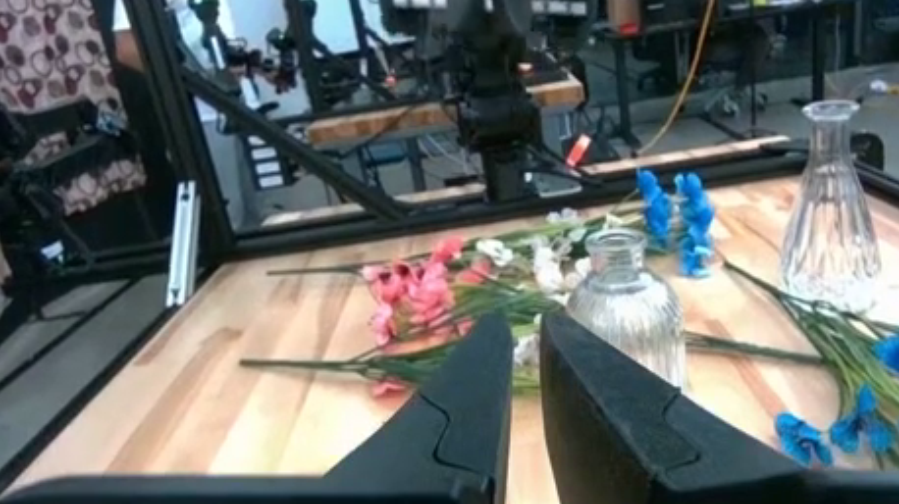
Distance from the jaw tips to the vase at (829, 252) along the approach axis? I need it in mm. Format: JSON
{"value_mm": 271}

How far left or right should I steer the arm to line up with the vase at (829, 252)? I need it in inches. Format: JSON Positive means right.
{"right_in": 8.4}

